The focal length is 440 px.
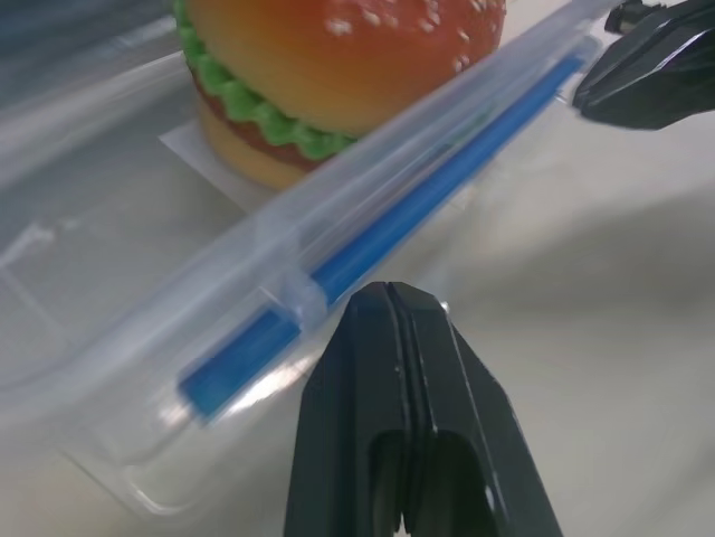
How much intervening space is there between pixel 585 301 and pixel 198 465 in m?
0.146

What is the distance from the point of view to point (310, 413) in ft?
0.223

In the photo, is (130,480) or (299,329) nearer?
(299,329)

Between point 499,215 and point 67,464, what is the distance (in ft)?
0.563

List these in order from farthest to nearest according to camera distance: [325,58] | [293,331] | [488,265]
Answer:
[488,265] > [325,58] > [293,331]

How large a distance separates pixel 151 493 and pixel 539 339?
0.131 meters

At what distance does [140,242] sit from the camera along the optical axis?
0.498 ft

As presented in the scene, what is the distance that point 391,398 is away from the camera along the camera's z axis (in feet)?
0.201

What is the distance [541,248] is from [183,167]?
14.5cm

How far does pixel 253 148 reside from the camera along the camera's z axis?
0.151 meters

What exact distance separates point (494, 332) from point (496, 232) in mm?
46

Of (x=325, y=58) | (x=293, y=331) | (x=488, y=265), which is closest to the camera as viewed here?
(x=293, y=331)

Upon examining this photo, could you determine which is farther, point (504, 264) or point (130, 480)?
point (504, 264)

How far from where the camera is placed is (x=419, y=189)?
12.3 cm

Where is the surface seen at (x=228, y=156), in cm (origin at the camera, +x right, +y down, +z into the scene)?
(-4.7, -4.2, 16.1)

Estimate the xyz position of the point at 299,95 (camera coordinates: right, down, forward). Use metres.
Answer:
(-0.016, -0.050, 0.125)

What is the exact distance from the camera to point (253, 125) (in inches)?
5.60

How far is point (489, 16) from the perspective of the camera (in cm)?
13.2

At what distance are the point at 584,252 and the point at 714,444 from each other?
7.9cm

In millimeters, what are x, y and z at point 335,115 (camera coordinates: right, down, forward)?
(-6, -45, 127)

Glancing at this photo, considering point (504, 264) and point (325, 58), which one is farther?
point (504, 264)

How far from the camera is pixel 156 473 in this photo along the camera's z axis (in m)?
0.119

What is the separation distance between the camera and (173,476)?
0.119 m
